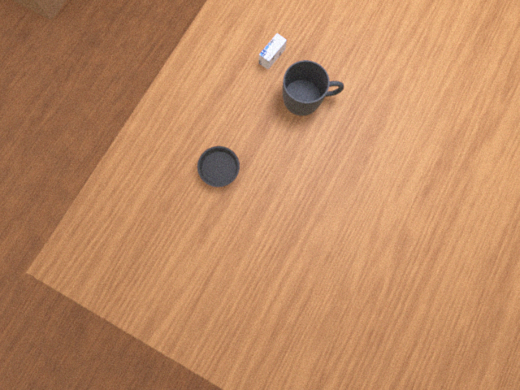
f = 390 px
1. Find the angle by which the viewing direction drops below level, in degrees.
78 degrees
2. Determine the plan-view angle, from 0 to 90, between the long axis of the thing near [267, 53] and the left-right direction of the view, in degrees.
52 degrees
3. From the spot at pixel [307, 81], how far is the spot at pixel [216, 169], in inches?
10 inches
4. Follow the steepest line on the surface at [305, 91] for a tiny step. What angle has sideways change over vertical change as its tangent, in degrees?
90 degrees
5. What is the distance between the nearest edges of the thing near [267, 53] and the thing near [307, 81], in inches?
2 inches
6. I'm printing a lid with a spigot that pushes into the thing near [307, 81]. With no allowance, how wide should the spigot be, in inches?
3 inches
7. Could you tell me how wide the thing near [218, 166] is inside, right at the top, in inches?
3 inches
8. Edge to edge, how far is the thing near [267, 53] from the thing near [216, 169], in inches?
7 inches
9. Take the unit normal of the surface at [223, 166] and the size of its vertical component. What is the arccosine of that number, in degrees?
0 degrees
